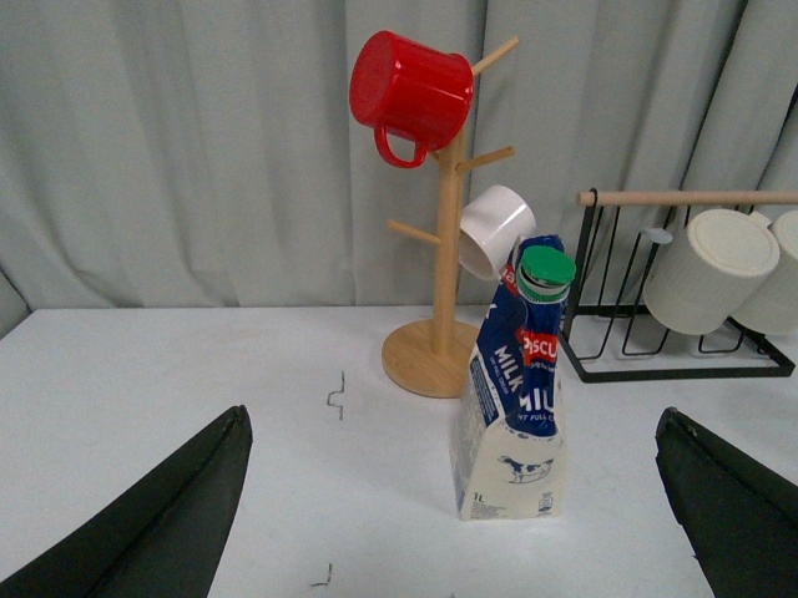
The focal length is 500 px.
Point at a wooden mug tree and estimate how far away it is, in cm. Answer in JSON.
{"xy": [428, 351], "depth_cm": 51.5}
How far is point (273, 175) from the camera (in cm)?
49.7
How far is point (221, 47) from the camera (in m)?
0.424
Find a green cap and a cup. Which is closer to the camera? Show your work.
Green cap: at (546, 270), depth ≈ 26.6 cm
Cup: at (412, 90), depth ≈ 34.0 cm
Compare the depths: 26.6 < 34.0
Closer to the camera: green cap
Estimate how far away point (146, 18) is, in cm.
42.1
